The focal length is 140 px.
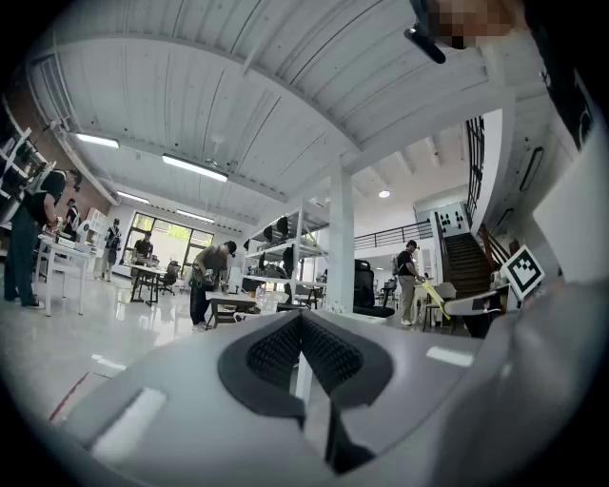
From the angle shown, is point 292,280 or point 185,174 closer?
point 292,280

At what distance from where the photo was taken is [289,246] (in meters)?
1.627

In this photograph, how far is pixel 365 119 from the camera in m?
1.419

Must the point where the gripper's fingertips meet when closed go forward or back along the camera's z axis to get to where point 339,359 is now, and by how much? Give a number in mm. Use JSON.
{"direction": "back", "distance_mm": 52}

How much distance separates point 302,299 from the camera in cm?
247.8

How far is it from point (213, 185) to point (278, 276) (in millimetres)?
2743

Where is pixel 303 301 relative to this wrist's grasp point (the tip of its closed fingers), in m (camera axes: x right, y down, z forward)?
(0.005, 1.011, 2.330)

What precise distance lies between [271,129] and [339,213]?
1539mm

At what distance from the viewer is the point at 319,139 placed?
72.56 inches

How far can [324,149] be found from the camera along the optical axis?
2.017 m

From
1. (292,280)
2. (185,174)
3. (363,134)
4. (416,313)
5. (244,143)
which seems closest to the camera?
(292,280)

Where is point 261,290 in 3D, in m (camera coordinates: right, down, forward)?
(-0.693, 0.834, 2.302)

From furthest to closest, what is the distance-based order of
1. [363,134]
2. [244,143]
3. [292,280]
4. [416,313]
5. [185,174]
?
[185,174], [416,313], [244,143], [363,134], [292,280]

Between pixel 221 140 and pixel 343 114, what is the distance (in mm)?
1633

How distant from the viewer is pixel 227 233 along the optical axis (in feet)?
17.347

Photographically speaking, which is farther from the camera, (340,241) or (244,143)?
(244,143)

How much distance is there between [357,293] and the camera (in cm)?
208.9

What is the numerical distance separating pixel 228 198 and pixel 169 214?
2.596m

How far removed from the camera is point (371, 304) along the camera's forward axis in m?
1.976

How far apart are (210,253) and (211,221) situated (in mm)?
2746

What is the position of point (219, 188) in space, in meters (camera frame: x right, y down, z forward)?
(-2.094, -1.328, 3.224)

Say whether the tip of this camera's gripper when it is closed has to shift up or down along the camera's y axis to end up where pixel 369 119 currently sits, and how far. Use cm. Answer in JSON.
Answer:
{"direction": "up", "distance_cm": 161.2}

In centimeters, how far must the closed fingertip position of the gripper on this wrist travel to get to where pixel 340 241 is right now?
161.1

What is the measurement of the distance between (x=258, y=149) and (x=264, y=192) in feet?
3.400

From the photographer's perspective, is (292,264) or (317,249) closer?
(292,264)

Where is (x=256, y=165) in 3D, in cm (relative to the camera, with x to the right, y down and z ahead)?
(-85.8, -143.1, 244.3)

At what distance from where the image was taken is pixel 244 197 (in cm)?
359.3
